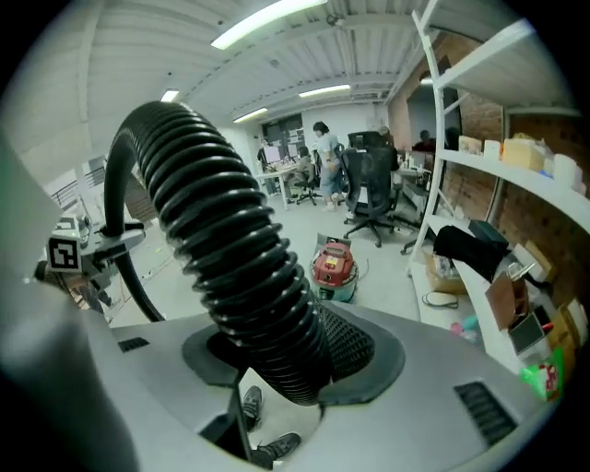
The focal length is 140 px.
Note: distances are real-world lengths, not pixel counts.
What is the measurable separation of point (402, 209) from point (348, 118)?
387.4 centimetres

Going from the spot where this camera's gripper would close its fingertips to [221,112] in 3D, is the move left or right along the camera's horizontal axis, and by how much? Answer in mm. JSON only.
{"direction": "left", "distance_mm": 2127}

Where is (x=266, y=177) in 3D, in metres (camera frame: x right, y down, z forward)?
(-0.477, -1.039, 2.490)

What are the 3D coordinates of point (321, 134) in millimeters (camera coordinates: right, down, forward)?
(466, -1595, 1956)

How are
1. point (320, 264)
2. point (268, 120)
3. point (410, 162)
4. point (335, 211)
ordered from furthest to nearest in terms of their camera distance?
1. point (268, 120)
2. point (335, 211)
3. point (410, 162)
4. point (320, 264)

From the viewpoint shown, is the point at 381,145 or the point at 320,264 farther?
the point at 381,145

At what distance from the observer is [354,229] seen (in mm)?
1636

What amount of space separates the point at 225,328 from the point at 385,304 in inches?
47.68

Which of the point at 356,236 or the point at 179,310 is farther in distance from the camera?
the point at 356,236

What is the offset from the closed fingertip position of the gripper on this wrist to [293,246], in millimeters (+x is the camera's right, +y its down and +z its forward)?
(22, 118, 1615)

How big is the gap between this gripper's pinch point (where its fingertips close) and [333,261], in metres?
0.746

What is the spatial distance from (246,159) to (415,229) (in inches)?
207.83

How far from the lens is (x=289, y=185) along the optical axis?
112.61 inches

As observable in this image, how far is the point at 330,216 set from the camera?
228.3cm

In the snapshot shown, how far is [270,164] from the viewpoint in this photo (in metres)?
2.694

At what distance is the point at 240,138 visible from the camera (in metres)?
4.201

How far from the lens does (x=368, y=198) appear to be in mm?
1284

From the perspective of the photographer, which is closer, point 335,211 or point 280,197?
point 335,211

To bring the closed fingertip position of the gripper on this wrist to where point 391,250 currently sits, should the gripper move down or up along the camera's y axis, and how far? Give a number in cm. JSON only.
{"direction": "down", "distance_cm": 14.0}

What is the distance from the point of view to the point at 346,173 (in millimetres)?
1381

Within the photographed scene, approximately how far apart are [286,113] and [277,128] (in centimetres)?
77.1

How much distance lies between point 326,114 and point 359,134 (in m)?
4.523

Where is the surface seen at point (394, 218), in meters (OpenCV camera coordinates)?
(1.473, -0.215, 1.757)

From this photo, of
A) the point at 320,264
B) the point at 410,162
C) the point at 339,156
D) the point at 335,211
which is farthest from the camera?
the point at 335,211

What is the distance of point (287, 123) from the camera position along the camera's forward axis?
15.200ft

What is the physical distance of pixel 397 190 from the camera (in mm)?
1245

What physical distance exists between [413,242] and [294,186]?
2.324 metres
